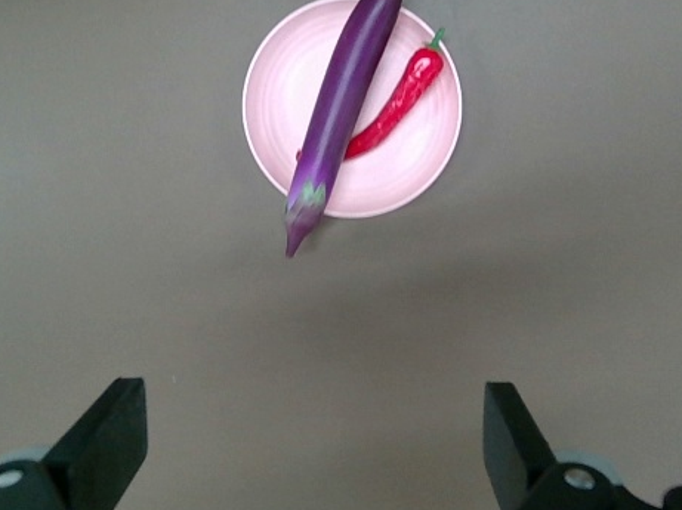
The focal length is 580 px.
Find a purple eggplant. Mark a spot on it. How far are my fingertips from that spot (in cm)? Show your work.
Where the fingertips would meet: pixel (317, 393), depth ≈ 16.4 cm
Purple eggplant: pixel (364, 37), depth ≈ 47.9 cm
Forward = object depth - fingertip depth = 47.9 - 16.4 = 31.5 cm
Right of the fingertips ≈ 1.9 cm
Down from the fingertips ≈ -17.8 cm
Total distance = sqrt(forward^2 + right^2 + down^2) = sqrt(31.5^2 + 1.9^2 + (-17.8)^2) = 36.2 cm
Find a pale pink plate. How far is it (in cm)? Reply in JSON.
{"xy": [380, 181], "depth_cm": 53.5}
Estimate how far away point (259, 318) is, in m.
0.561
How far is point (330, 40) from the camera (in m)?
0.525
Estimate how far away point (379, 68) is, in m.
0.529
